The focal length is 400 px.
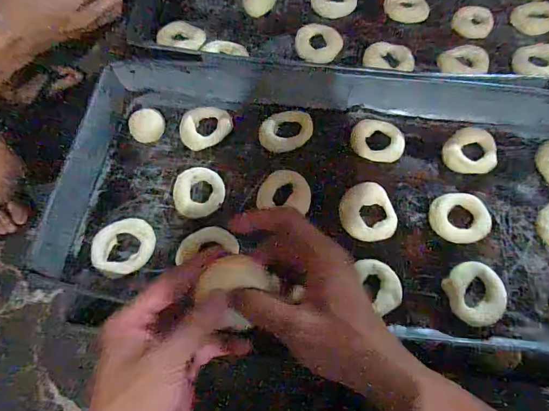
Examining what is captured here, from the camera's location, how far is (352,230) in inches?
21.80

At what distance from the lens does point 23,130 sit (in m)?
0.553

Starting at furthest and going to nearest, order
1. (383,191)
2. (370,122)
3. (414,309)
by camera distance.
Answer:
(370,122)
(383,191)
(414,309)

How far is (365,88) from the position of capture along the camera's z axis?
0.678 meters

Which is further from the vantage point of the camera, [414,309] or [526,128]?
[526,128]

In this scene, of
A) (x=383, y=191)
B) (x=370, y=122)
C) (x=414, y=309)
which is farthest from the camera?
(x=370, y=122)

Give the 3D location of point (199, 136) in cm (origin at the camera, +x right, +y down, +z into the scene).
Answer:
(-11.8, -11.1, 65.3)

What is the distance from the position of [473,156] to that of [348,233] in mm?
230

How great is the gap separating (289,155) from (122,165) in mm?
259

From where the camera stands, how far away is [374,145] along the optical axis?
61.0cm

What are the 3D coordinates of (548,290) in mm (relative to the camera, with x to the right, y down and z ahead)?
(363, 113, 510)

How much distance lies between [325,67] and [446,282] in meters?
0.410

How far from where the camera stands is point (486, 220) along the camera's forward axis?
21.20 inches

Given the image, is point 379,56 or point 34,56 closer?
point 34,56

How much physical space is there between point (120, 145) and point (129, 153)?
0.022 metres

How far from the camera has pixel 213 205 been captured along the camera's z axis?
60.2 cm

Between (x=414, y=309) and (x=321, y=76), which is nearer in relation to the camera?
(x=414, y=309)

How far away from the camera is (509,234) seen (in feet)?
1.807

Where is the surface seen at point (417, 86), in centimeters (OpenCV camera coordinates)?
(24.1, -20.1, 66.3)

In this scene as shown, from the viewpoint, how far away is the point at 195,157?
0.646m

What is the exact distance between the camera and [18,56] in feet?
1.749

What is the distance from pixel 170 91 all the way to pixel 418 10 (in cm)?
47.1

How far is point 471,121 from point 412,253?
0.268 m
